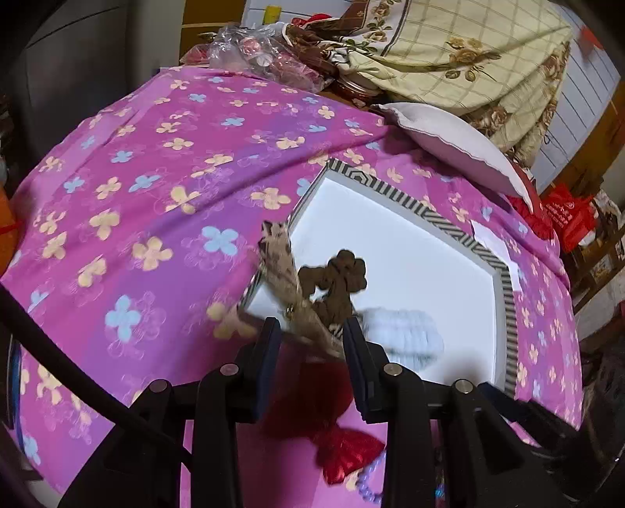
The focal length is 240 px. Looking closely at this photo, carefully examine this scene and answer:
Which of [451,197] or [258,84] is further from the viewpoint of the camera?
[258,84]

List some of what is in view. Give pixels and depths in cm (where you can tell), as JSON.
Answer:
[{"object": "folded flowered quilt", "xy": [468, 51]}, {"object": "brown leopard-print bow hair tie", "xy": [280, 265]}, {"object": "red bow", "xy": [347, 449], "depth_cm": 14.5}]

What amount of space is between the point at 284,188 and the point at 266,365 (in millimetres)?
248

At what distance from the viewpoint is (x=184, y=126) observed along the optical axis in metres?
0.318

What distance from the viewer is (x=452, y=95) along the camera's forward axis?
551 mm

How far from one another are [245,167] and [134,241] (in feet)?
0.506

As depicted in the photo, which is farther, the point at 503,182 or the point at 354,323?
the point at 503,182

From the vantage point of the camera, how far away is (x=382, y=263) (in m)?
0.269

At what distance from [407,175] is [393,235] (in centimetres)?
16.4

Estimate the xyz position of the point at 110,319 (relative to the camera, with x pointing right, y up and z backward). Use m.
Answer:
(-0.183, -0.051, -0.156)

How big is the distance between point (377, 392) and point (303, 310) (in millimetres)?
115

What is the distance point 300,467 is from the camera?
0.470ft

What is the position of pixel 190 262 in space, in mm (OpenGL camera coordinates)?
(-118, 0, -210)

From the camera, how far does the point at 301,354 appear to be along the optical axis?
0.191 m

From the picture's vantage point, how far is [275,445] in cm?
14.9

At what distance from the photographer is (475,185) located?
1.590ft

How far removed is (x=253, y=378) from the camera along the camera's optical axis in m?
0.074

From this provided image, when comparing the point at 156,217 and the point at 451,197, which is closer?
the point at 156,217
